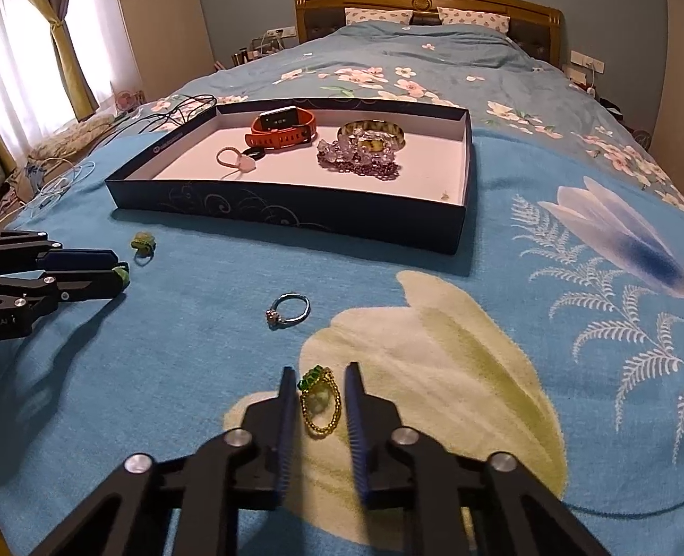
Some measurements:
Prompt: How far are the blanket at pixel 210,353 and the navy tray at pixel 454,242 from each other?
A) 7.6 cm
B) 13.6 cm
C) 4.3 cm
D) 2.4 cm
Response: B) 13.6 cm

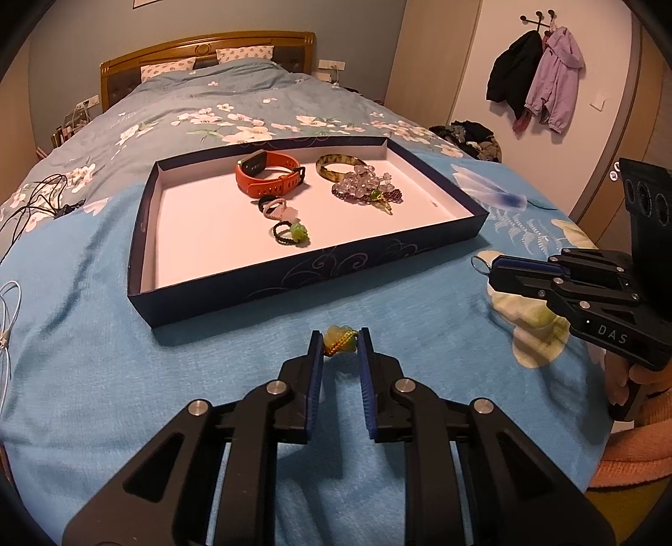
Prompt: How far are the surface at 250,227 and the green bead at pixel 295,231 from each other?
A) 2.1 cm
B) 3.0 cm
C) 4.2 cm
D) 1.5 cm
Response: C) 4.2 cm

